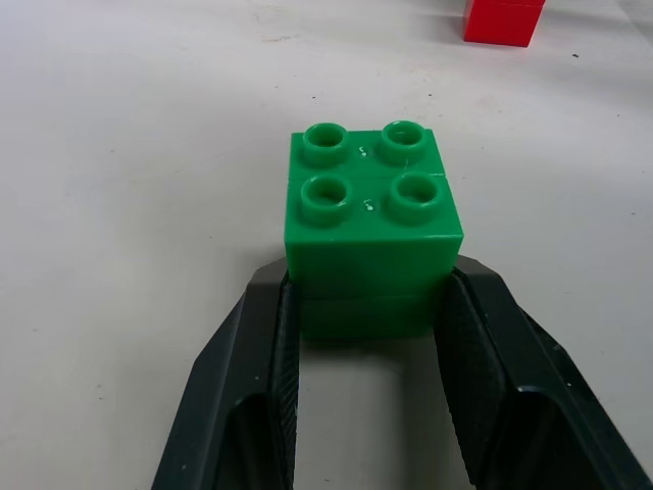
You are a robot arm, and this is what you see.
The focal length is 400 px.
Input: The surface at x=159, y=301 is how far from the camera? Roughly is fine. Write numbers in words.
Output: One hundred eight millimetres.
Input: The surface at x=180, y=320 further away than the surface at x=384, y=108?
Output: No.
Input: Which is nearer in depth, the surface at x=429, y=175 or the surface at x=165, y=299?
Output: The surface at x=429, y=175.
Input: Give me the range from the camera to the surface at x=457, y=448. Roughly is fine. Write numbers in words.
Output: Eighty-one millimetres.
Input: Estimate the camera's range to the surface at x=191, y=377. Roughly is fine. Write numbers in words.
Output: Sixty-four millimetres.
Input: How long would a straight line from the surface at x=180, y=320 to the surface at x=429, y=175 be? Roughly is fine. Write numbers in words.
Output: Seventy-two millimetres.
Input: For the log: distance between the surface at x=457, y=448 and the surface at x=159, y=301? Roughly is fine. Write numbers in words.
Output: Eighty-one millimetres.
